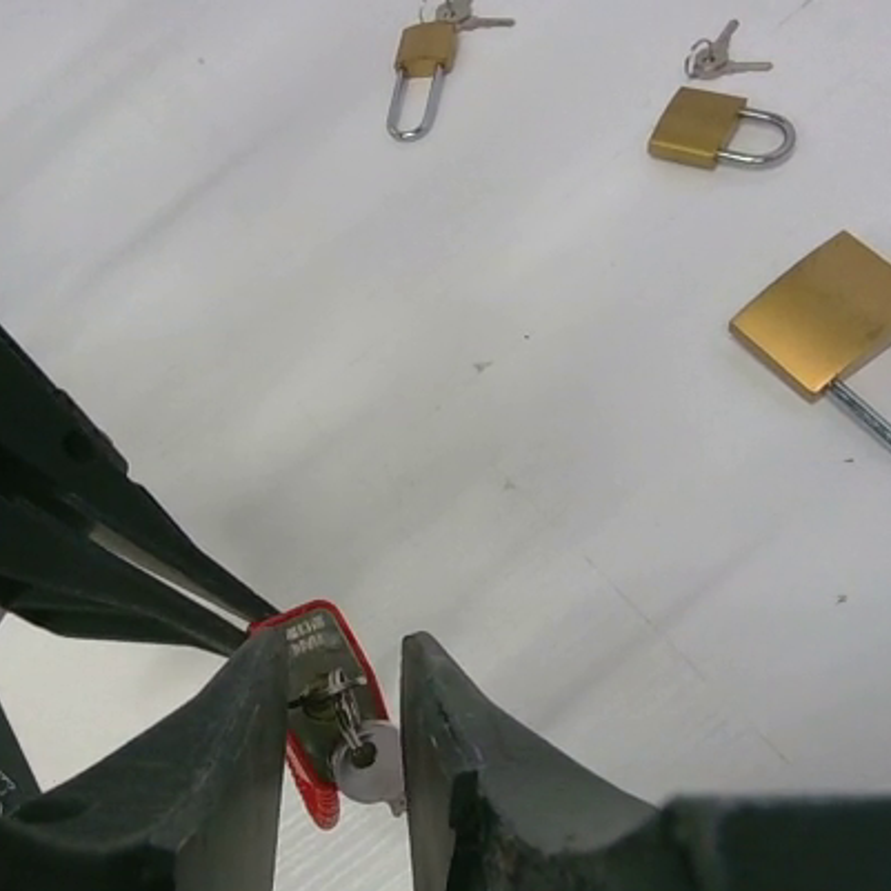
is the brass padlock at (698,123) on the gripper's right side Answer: Yep
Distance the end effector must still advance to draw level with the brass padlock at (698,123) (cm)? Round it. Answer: That'd be 32 cm.
